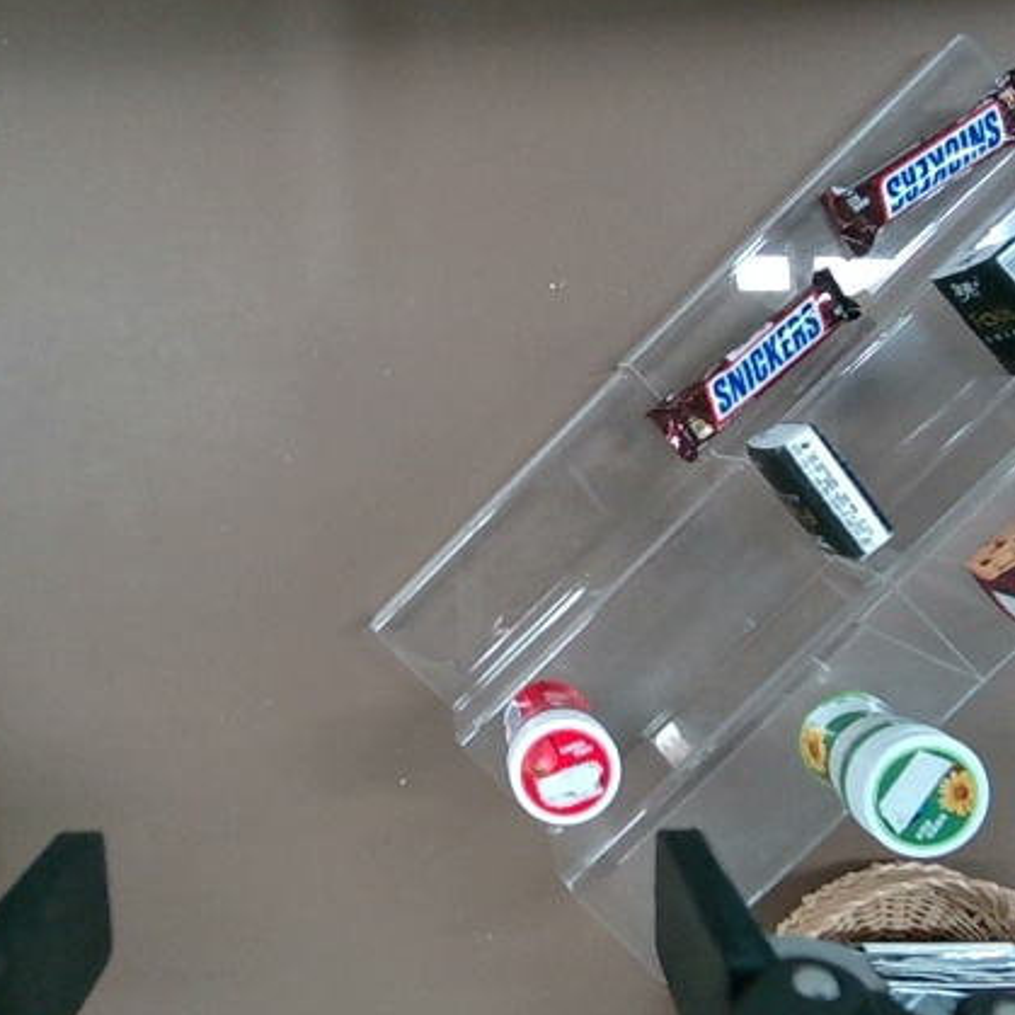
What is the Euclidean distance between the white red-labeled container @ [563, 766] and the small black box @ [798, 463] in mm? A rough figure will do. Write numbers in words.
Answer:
One hundred eighty-one millimetres.
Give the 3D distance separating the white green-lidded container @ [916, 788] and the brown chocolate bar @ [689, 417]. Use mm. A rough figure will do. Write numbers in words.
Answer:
Two hundred thirty millimetres.
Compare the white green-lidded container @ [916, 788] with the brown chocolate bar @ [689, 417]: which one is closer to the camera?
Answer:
The white green-lidded container.
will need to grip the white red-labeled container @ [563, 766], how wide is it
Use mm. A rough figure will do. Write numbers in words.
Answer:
Forty-eight millimetres.
